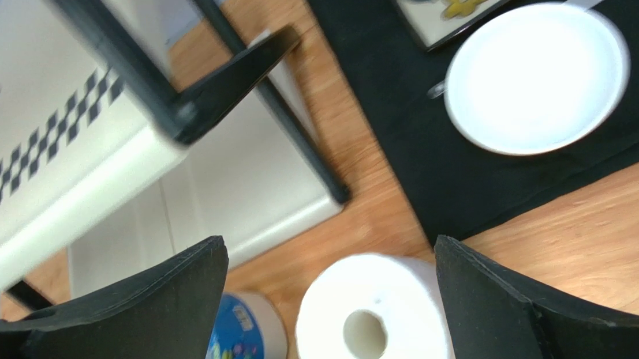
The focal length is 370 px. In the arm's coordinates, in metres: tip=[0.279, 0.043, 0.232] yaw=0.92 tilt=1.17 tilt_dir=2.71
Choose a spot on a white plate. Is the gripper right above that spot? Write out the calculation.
White plate: pixel (534, 78)
Going straight down, the gripper lands at: (416, 263)
Offset right in the image ≈ 0.090 m
Offset up in the image ≈ 0.151 m
Image right, in the arm's axes = (cos(yaw), sin(yaw)) = (cos(0.92), sin(0.92)) = (0.606, 0.796)
Image up, in the arm's axes = (-sin(yaw), cos(yaw)) = (-0.796, 0.606)
Move = offset right · image right + offset up · image up = 0.090 · (0.606, 0.796) + 0.151 · (-0.796, 0.606) = (-0.066, 0.163) m
Goal = tip + move = (0.279, 0.043) + (-0.066, 0.163) = (0.213, 0.206) m
Distance to move = √((-0.066)² + 0.163²) = 0.176 m
Lined up (within 0.02 m)? 0.176 ≥ 0.02, so no
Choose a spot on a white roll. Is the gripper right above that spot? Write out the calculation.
White roll: pixel (373, 333)
Going straight down, the gripper lands at: (416, 263)
Offset right in the image ≈ -0.036 m
Offset up in the image ≈ -0.049 m
Image right, in the arm's axes = (cos(yaw), sin(yaw)) = (cos(0.92), sin(0.92)) = (0.606, 0.796)
Image up, in the arm's axes = (-sin(yaw), cos(yaw)) = (-0.796, 0.606)
Move = offset right · image right + offset up · image up = -0.036 · (0.606, 0.796) + (-0.049) · (-0.796, 0.606) = (0.017, -0.058) m
Goal = tip + move = (0.279, 0.043) + (0.017, -0.058) = (0.296, -0.015) m
Distance to move = √(0.017² + (-0.058)²) = 0.060 m
Lined up (within 0.02 m)? 0.060 ≥ 0.02, so no
